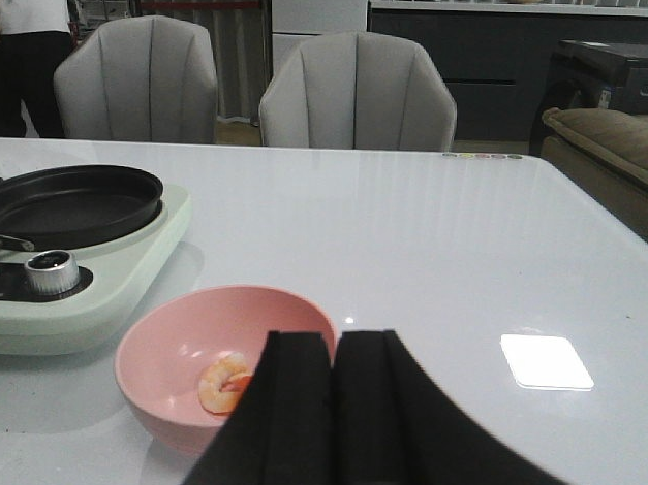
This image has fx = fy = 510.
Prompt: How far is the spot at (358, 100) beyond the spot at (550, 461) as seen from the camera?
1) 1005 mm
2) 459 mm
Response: 1

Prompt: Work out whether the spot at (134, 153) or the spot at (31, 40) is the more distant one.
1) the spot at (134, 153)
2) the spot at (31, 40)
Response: 2

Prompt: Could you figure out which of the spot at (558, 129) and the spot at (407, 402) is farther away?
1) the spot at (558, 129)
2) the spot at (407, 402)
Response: 1

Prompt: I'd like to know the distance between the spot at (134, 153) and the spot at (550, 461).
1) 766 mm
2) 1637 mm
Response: 1

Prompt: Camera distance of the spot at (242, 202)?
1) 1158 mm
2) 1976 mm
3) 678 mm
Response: 3

